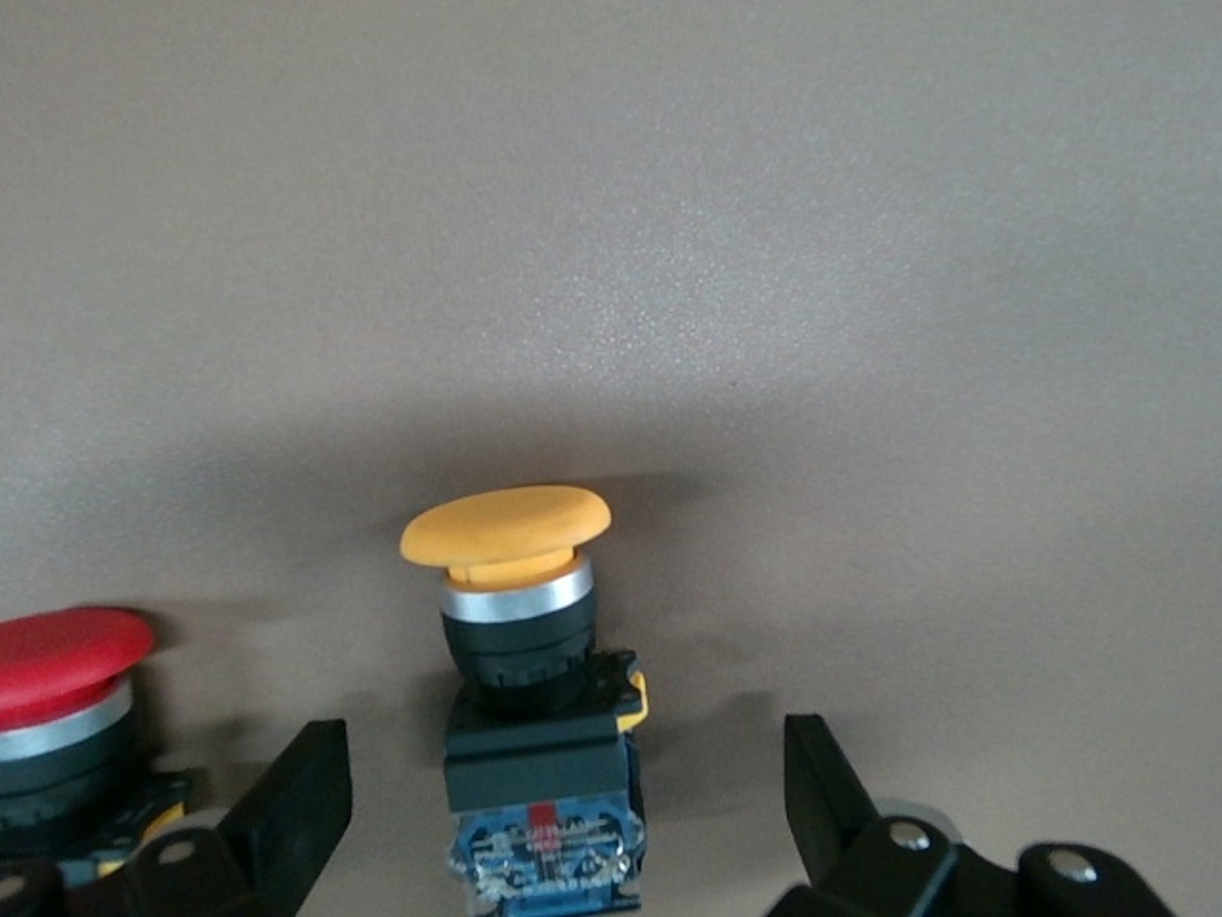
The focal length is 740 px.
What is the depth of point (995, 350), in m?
0.16
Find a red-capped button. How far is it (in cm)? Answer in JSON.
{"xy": [62, 658], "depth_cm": 14.0}
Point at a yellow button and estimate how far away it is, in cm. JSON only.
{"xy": [499, 539], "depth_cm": 13.8}
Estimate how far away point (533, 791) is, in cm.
13.9
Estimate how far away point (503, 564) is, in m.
0.14
